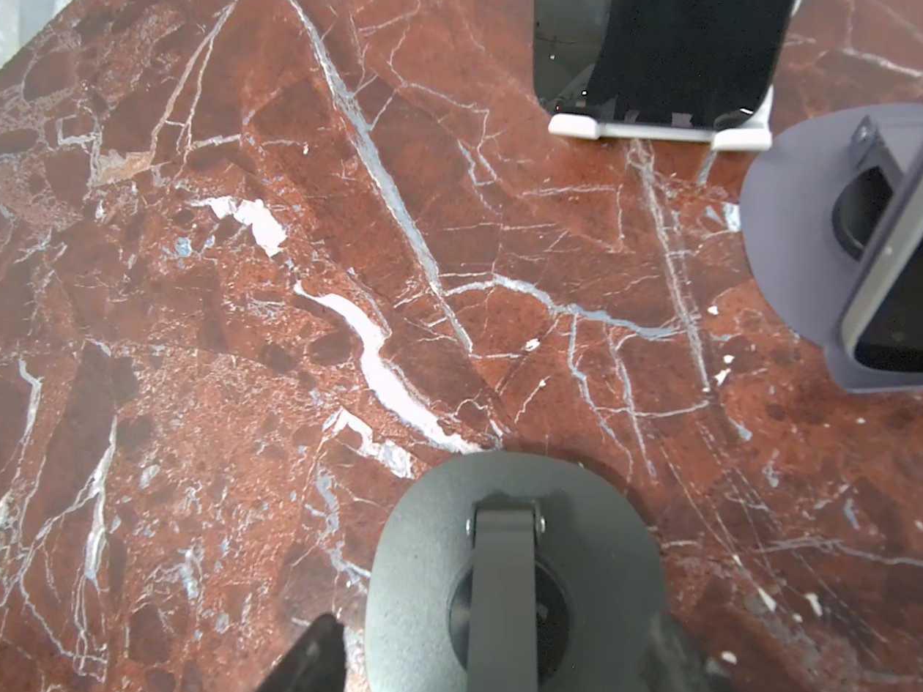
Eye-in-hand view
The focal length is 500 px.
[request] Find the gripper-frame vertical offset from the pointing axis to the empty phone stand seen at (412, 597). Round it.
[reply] Down by 3 cm.
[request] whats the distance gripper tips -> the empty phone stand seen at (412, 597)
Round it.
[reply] 5 cm.
